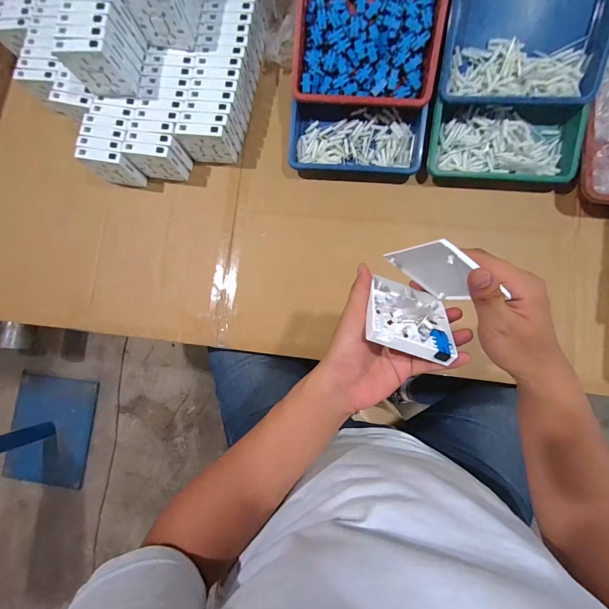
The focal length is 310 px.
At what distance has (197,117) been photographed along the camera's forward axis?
53.8 cm

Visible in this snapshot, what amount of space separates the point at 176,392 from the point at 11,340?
2.064 ft

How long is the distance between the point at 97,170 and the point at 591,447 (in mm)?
819

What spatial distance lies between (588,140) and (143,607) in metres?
0.805

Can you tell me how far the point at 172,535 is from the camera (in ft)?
0.986

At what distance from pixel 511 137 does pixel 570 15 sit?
182 millimetres

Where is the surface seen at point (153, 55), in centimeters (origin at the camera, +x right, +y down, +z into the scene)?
(-27.5, -45.5, 55.9)

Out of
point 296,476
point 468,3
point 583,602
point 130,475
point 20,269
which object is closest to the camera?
point 583,602

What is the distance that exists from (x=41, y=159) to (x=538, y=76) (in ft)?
3.330

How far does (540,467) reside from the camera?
301mm

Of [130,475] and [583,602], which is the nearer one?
[583,602]

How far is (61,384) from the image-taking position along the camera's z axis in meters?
1.413

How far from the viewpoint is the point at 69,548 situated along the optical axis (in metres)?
1.270

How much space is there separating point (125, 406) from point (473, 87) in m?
1.525

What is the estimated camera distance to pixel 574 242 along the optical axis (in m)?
0.532

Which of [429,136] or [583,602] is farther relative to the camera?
[429,136]

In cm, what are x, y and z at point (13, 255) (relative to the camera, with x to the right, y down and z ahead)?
(-67.4, -11.3, 71.0)

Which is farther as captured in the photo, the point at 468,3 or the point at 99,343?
the point at 99,343

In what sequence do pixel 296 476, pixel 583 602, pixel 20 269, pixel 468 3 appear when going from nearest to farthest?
pixel 583 602, pixel 296 476, pixel 468 3, pixel 20 269

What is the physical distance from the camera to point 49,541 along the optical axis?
1265 millimetres

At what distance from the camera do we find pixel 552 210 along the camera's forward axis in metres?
0.540

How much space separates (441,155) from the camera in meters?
0.555

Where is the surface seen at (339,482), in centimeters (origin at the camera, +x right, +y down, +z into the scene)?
(3.6, 18.7, 32.0)
